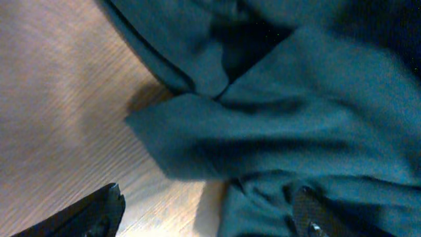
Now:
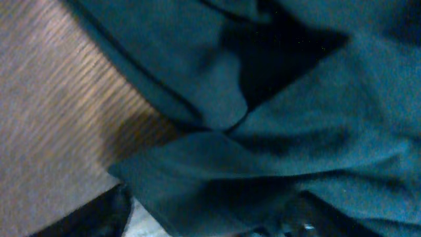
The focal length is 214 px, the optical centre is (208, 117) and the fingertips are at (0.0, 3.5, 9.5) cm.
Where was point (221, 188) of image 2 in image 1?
[206, 139]
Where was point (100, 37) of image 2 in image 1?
[124, 28]
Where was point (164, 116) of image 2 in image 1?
[167, 87]
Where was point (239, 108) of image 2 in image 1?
[222, 81]
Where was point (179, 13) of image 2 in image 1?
[181, 12]
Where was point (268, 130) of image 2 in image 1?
[243, 97]
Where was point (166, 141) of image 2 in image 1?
[169, 99]
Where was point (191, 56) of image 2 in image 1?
[188, 42]
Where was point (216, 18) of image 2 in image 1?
[207, 17]
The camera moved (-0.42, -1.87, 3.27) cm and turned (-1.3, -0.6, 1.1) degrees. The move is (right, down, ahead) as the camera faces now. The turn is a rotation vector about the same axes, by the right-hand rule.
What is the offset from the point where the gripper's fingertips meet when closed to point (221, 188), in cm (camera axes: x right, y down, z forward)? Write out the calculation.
Match in image 1: (206, 139)
Lens distortion: small
With the camera's turn undone = (206, 139) rotated by (1.3, 0.6, -1.1) degrees = (209, 134)
Shift in y = 134 - 188 = -54 px
Pixels from centre = 134 - 117 = 17 px
Depth = (focal length * move down - pixels from centre * move ahead) / shift = (214 * (-1.87) - 17 * 3.27) / (-54) = (-400.18 - 55.59) / (-54) = -455.77 / (-54) = 8.4 cm
Right of the camera = (x - centre x) * depth / focal length = (221 - 208) * 8.4 / 214 = 0.5 cm
Down from the camera = (y - centre y) * depth / focal length = (188 - 117) * 8.4 / 214 = 2.8 cm
Offset = (right, down, depth) - fingertips = (0.5, 2.8, 8.4) - (0.0, 3.5, 9.5) = (0.5, -0.7, -1.1) cm
Between the fingers? maybe
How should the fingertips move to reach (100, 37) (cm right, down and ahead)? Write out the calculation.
Match in image 1: (124, 28)
Lens distortion: small
With the camera's turn undone = (124, 28) rotated by (1.3, 0.6, -1.1) degrees = (124, 24)
Shift in x = 124 - 100 = 24 px
Pixels from centre = 124 - 208 = -84 px
Depth = (focal length * move right - pixels from centre * move ahead) / shift = (214 * (-0.42) - (-84) * 3.27) / 24 = (-89.88 - (-274.68)) / 24 = 184.8 / 24 = 7.7 cm
Right of the camera = (x - centre x) * depth / focal length = (100 - 208) * 7.7 / 214 = -3.9 cm
Down from the camera = (y - centre y) * depth / focal length = (37 - 117) * 7.7 / 214 = -2.9 cm
Offset = (right, down, depth) - fingertips = (-3.9, -2.9, 7.7) - (0.0, 3.5, 9.5) = (-3.9, -6.4, -1.8) cm
Between the fingers? no
